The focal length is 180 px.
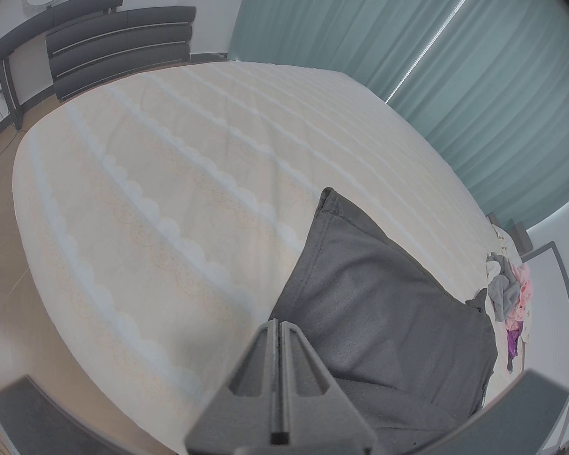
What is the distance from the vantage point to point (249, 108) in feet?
0.898

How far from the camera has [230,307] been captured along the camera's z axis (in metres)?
0.129

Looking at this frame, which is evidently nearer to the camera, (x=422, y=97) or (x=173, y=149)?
(x=173, y=149)

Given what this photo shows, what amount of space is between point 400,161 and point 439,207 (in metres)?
0.165

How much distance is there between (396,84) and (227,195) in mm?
1552

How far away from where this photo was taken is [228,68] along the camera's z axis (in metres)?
0.347

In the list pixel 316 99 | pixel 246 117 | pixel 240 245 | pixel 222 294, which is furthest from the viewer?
pixel 316 99

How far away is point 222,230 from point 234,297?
0.059 m

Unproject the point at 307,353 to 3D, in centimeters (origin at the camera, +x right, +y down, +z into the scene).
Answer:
(1.0, 5.2, 6.6)

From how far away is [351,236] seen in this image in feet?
0.641

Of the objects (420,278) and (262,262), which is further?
(420,278)

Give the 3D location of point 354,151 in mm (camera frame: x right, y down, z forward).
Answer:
(136, -149, 326)

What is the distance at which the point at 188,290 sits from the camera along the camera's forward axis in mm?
123

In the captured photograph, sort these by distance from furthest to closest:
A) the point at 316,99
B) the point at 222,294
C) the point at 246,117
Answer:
the point at 316,99 → the point at 246,117 → the point at 222,294

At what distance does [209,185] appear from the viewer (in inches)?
6.74

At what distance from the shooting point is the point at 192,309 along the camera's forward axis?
0.386 ft

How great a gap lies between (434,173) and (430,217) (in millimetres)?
364

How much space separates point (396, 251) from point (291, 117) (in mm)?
280

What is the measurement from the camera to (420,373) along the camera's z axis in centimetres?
14.9

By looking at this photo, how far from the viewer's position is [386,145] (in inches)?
17.04

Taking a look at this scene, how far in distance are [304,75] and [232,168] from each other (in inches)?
22.99

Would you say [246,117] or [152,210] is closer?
[152,210]

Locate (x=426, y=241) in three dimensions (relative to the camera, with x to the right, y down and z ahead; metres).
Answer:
(0.262, 0.023, 0.285)
